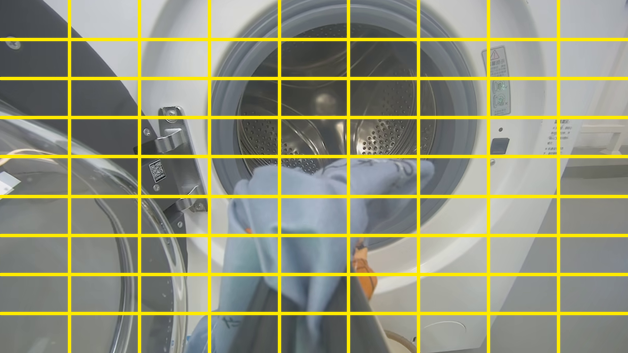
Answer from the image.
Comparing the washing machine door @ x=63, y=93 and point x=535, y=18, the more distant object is point x=535, y=18.
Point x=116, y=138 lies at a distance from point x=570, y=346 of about 35 in.
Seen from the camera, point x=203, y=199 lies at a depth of 14 in.
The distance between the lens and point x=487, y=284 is 17 in.
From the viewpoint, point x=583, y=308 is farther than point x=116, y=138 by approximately 15 in.
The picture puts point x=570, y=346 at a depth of 21 in.
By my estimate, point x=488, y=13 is 10 in from the camera.
